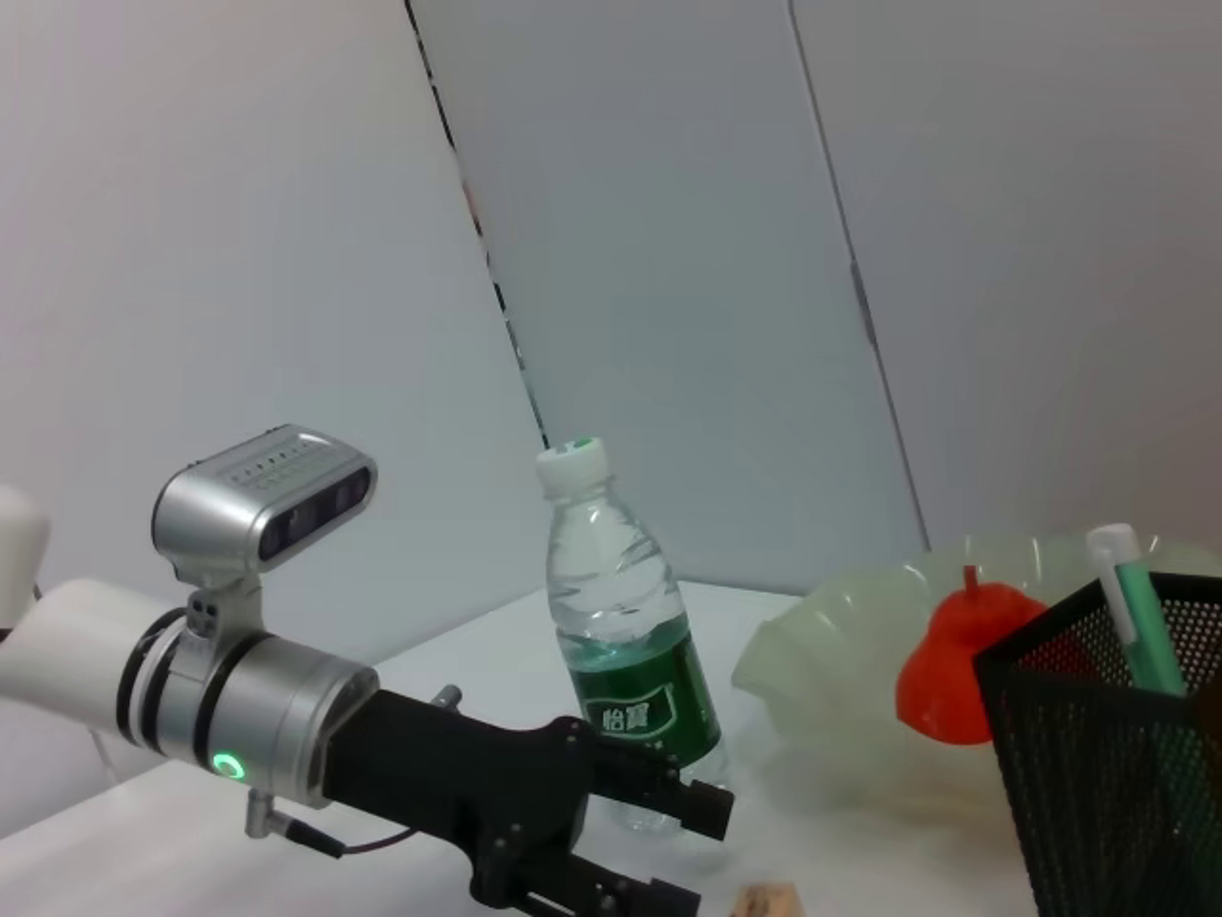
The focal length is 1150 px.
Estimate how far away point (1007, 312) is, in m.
0.582
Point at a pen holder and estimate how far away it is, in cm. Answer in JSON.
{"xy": [1110, 763], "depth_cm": 31.5}
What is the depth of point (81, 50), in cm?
81.1
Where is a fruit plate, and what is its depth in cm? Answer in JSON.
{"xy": [825, 663], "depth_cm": 58.0}
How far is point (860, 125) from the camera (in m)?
0.615
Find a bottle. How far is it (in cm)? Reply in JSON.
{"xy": [613, 591], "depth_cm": 51.0}
